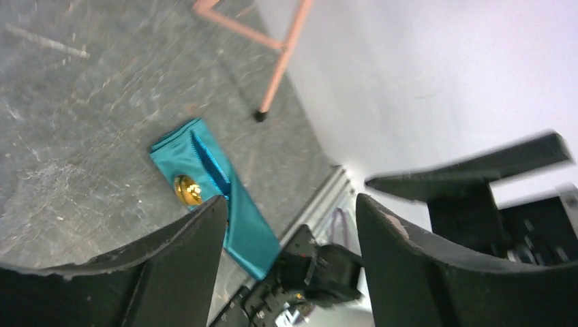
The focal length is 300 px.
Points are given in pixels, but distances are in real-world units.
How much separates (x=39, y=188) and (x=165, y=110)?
16.8 cm

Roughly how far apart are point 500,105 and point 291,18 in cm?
41.4

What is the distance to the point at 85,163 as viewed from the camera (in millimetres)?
322

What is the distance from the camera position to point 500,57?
461mm

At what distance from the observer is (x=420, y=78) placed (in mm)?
534

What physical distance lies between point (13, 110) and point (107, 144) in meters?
0.09

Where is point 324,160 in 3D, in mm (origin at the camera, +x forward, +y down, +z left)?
(680, -9, -72)

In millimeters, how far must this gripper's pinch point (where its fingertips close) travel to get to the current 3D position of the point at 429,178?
106

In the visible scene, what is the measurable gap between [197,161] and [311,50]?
34.3cm

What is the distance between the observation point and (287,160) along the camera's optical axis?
22.85 inches

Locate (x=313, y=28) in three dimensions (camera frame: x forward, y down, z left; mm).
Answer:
(578, -267, -39)

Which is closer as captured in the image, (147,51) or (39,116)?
(39,116)

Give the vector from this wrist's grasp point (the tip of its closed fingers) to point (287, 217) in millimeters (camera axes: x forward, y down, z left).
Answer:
(406, 82, 9)

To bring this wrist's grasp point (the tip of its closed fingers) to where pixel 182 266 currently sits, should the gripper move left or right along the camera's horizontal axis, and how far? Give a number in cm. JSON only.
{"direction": "left", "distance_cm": 3.2}

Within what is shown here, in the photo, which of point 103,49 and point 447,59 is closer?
point 103,49

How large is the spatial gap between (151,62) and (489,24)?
501 millimetres

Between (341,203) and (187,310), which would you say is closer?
(187,310)

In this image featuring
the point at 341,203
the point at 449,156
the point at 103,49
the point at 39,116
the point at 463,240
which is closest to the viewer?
the point at 463,240

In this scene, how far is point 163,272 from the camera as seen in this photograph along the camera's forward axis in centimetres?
7.6

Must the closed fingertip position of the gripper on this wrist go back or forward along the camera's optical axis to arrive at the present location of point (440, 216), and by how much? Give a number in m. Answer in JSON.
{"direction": "forward", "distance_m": 0.088}

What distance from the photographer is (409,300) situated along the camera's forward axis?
0.263ft

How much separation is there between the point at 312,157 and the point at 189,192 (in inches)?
12.42

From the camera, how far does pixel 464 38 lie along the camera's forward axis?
47.1 cm

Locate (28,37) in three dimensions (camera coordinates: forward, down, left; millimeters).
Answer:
(300, -131, 272)

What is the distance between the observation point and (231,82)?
0.50 metres

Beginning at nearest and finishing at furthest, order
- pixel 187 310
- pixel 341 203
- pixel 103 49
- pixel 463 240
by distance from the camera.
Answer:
1. pixel 187 310
2. pixel 463 240
3. pixel 103 49
4. pixel 341 203

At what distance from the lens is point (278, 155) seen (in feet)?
1.84
